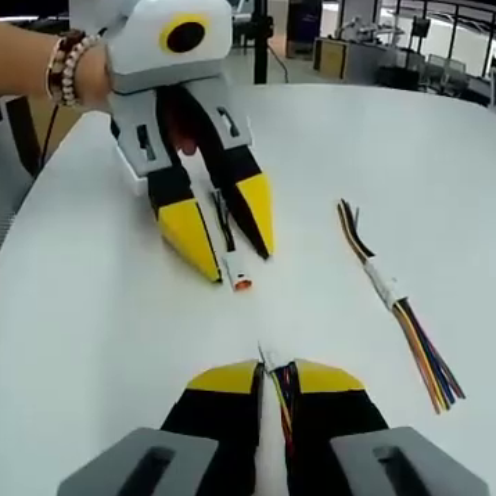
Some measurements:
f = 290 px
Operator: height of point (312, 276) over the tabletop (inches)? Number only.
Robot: 0.0
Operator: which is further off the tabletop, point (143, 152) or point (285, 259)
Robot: point (143, 152)
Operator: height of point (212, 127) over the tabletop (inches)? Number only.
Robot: 2.5
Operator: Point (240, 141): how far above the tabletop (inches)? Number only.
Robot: 2.2
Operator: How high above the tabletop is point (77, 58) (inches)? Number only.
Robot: 4.8
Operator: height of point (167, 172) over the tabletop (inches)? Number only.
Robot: 2.0
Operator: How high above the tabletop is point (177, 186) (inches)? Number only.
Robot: 1.8
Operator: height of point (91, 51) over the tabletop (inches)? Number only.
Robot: 4.9
